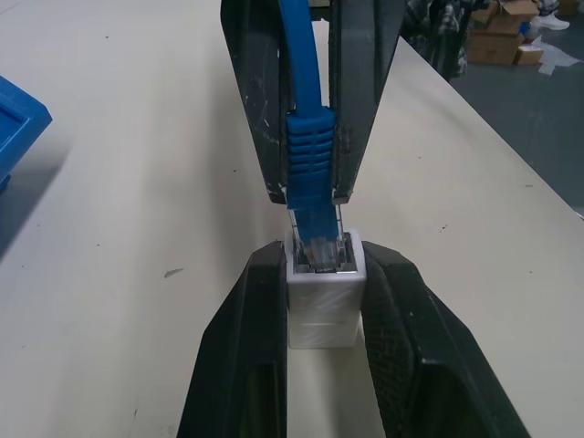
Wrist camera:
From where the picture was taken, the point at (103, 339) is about 115 mm away.
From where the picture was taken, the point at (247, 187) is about 169 mm away.
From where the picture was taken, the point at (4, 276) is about 135 mm away.
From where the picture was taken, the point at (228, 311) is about 70 mm away.
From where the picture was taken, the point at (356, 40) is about 67 mm away.
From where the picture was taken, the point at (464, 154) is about 188 mm away.
